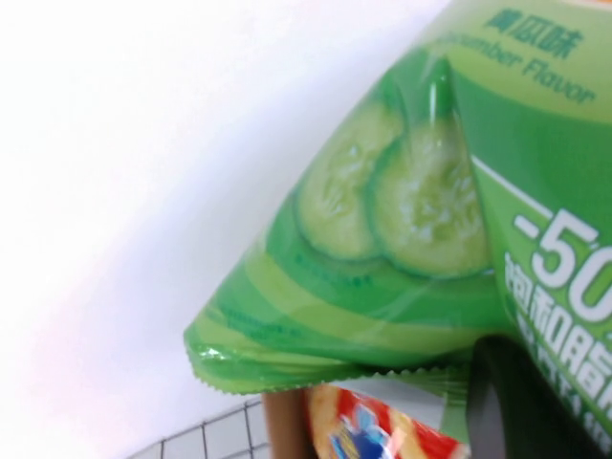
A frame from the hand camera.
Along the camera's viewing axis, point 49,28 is 0.293 m out.
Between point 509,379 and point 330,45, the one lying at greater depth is point 330,45.
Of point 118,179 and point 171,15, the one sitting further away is point 118,179.
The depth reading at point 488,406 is 0.100 m.
